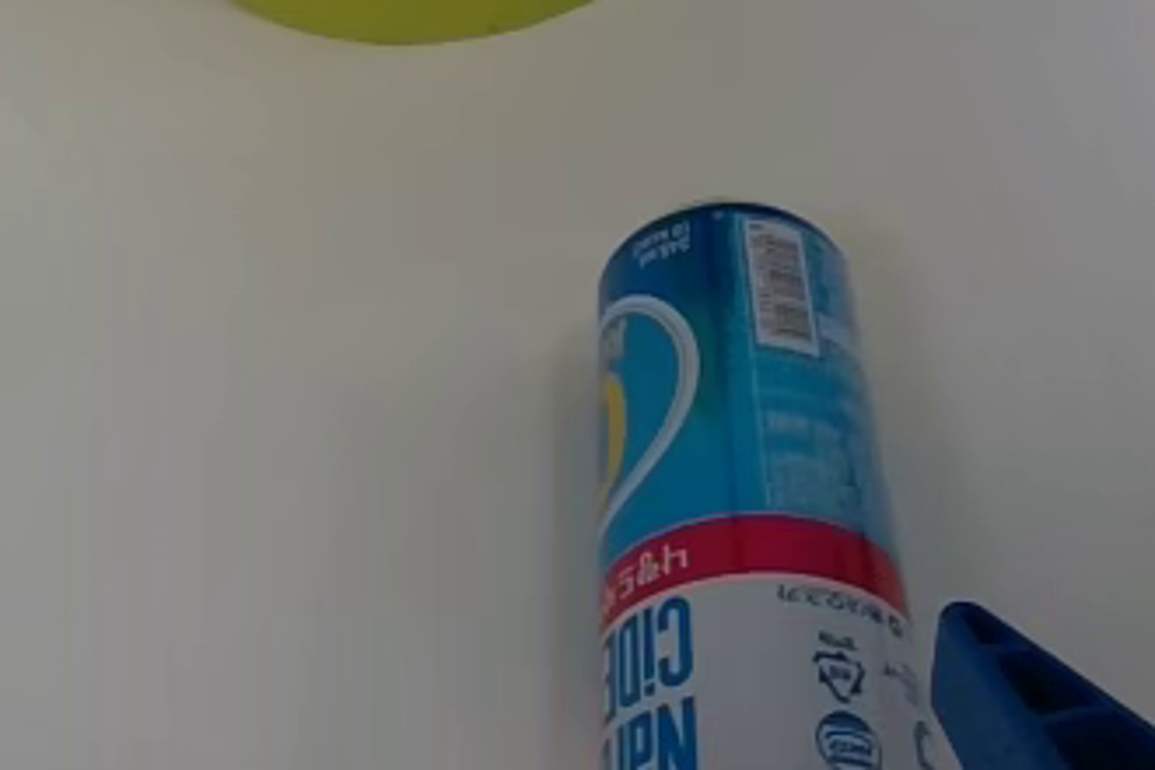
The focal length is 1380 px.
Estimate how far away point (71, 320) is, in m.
0.34
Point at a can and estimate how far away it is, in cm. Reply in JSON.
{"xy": [764, 729], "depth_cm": 20.1}
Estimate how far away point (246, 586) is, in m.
0.28
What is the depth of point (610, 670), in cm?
22.7
